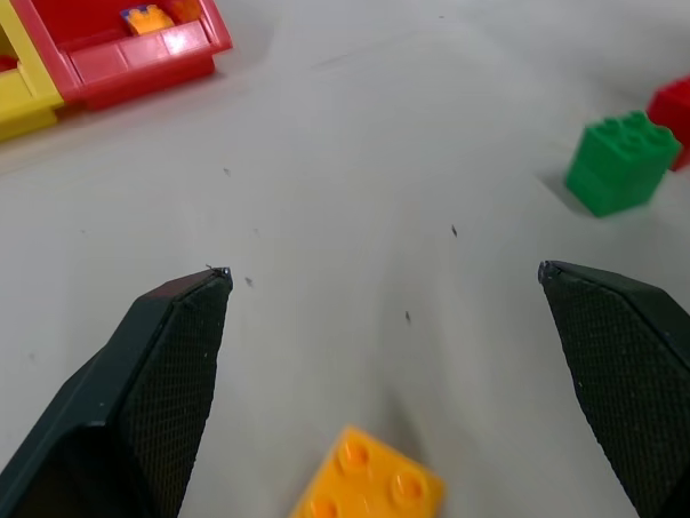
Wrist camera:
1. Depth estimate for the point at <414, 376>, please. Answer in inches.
6.9 in
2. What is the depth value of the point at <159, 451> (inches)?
2.5 in
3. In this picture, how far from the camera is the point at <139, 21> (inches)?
13.8 in
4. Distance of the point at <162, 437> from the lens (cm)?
6.6 cm
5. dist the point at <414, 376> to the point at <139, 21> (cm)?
34.8 cm
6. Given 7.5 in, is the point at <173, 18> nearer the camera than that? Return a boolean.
false
